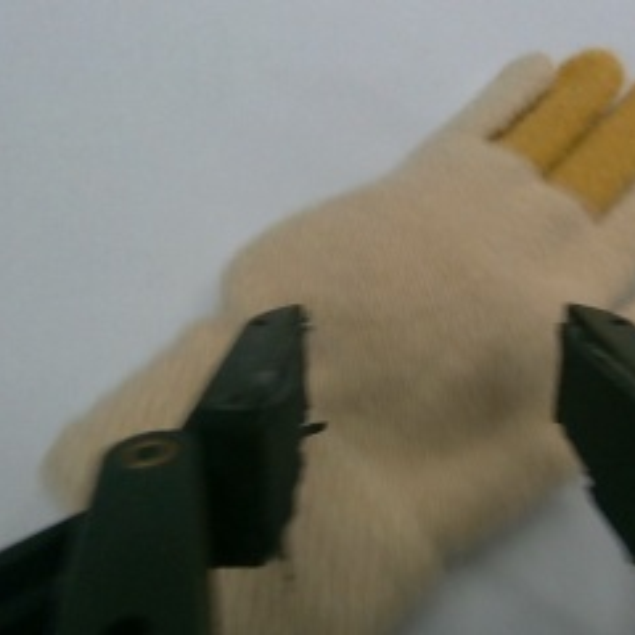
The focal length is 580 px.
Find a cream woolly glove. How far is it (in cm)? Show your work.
Location: (435, 265)
Edge pixels: (309, 210), (550, 489)
Span in the image = √((550 - 309)² + (489 - 210)²) = 369 px
Physical span ≈ 7.8 cm
Depth = focal length × physical span / span in the image = 580 × 7.8 / 369 = 12.3 cm
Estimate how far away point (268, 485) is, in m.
0.070
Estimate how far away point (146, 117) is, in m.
0.187
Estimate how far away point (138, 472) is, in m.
0.062
